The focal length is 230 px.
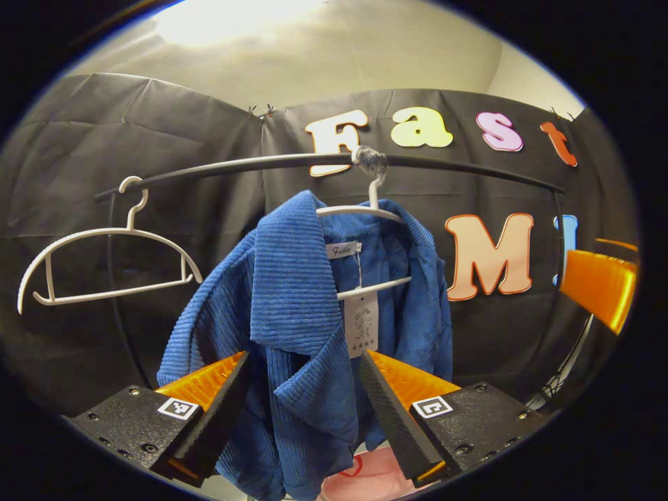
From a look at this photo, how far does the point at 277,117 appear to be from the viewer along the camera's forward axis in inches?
35.19

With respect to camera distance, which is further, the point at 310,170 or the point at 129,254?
the point at 310,170

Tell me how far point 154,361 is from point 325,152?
101.6 cm

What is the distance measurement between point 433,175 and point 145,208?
899 mm

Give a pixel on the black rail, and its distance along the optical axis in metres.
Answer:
[251,164], 0.222 metres

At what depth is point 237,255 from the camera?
14.0 centimetres

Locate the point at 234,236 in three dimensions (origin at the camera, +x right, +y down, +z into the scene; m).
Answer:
(-0.359, -0.057, 0.745)

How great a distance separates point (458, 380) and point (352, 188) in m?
0.91

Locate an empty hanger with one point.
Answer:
(105, 261)

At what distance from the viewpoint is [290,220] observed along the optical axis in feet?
0.52

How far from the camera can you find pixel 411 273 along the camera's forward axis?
269mm

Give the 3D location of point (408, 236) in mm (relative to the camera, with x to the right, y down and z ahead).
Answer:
(93, -20, 266)

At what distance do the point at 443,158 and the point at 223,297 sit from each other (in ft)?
2.63

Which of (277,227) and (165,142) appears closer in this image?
(277,227)

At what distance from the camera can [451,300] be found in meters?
0.61

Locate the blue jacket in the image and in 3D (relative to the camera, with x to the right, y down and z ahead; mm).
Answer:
[307, 326], at (-16, 55, 133)

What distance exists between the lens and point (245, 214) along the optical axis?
2.584 ft

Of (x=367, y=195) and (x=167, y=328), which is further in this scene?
(x=367, y=195)

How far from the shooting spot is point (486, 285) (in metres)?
0.57

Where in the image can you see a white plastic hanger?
(362, 209)

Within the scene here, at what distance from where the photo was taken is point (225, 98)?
752 millimetres
